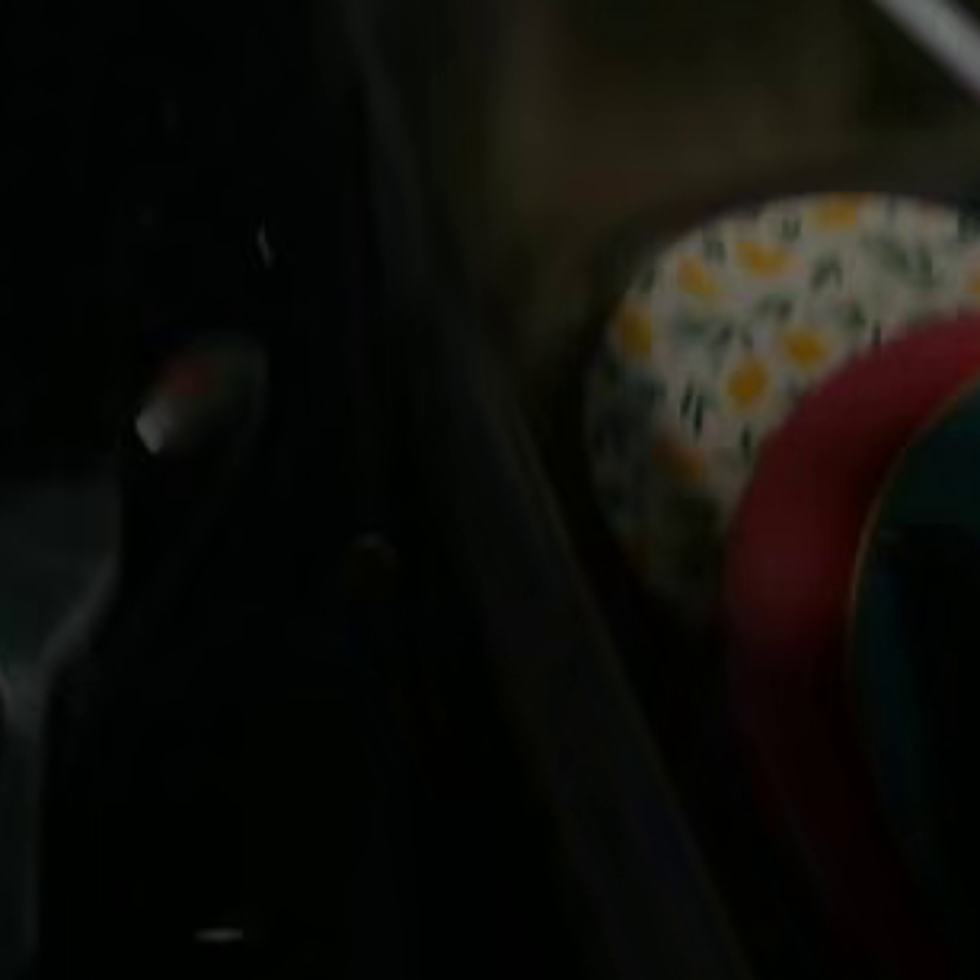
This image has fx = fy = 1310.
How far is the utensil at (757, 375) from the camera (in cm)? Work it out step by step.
True size ≈ 16.0 cm
Endpoints: (601, 500), (963, 211)
Size in pixels = √((963 - 601)² + (500 - 211)²) = 463 px
Depth = focal length × true size / size in pixels = 1310 × 16.0 / 463 = 45.3 cm
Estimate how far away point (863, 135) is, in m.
0.448
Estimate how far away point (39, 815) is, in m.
0.167
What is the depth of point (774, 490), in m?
0.388
